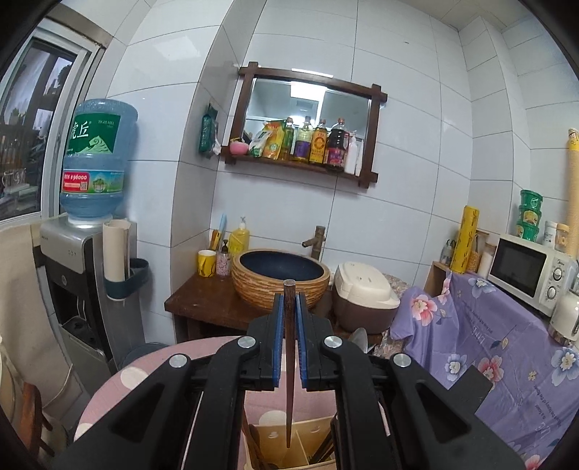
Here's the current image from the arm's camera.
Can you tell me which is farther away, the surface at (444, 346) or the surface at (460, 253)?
The surface at (460, 253)
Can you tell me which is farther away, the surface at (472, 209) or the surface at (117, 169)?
The surface at (472, 209)
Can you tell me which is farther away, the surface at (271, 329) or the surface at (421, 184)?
The surface at (421, 184)
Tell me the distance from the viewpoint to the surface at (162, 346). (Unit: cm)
Approx. 78.9 centimeters
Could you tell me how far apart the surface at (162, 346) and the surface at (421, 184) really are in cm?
Approx. 153.3 centimeters
